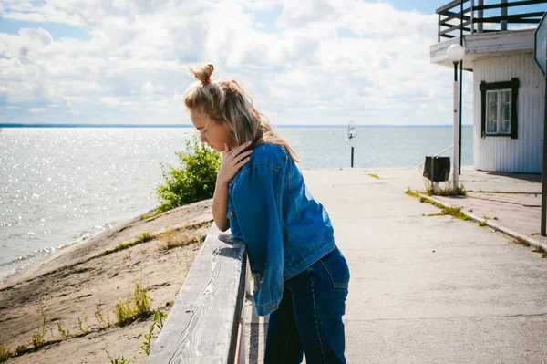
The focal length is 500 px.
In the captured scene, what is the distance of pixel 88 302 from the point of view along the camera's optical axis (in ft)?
23.2

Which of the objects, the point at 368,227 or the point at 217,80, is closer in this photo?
the point at 217,80

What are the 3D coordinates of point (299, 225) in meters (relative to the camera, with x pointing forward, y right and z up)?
(2.37, 0.12, -0.21)

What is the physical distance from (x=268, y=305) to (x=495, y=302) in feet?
10.8

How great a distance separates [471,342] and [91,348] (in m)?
3.46

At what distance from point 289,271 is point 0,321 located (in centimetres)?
694

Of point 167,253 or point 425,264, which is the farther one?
point 167,253

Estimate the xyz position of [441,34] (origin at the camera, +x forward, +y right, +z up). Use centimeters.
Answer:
(1741, 586, 514)

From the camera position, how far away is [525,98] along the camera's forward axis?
15.6 m

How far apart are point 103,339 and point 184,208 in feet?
24.5

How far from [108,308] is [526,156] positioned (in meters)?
13.9

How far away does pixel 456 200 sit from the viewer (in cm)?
1069

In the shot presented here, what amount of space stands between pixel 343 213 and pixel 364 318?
541 cm

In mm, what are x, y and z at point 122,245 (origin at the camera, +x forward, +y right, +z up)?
(10328, -3118, -1319)

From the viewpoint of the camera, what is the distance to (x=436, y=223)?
8383 mm

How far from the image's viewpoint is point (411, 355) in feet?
12.2

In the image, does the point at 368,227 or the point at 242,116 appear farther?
the point at 368,227

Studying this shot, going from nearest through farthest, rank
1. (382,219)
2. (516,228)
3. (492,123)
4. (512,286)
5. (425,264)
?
(512,286), (425,264), (516,228), (382,219), (492,123)

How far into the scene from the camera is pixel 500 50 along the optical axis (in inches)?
598

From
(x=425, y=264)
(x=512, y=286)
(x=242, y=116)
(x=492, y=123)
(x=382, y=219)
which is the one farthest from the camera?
(x=492, y=123)

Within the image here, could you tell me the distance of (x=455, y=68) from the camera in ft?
39.9

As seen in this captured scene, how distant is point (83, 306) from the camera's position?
273 inches

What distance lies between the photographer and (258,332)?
13.8 feet
